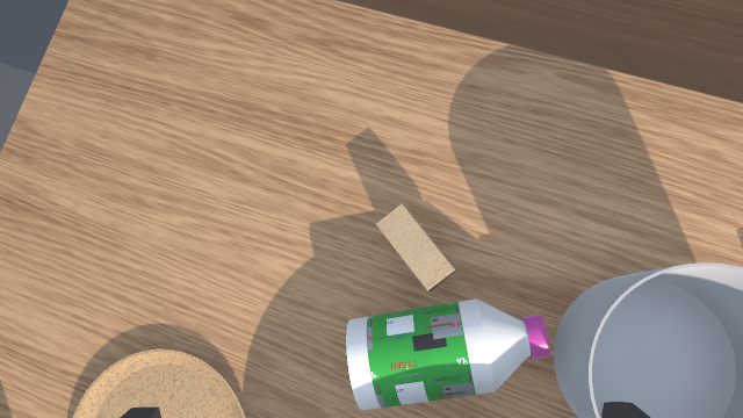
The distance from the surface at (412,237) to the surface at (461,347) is 8.7 cm.
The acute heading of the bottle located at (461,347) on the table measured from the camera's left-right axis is 9°.
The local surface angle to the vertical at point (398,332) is 55°.
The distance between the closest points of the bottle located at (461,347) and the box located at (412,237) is 1.1 cm.
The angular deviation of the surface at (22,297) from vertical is 90°.
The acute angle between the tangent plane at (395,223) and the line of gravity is 90°.
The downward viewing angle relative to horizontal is 77°.
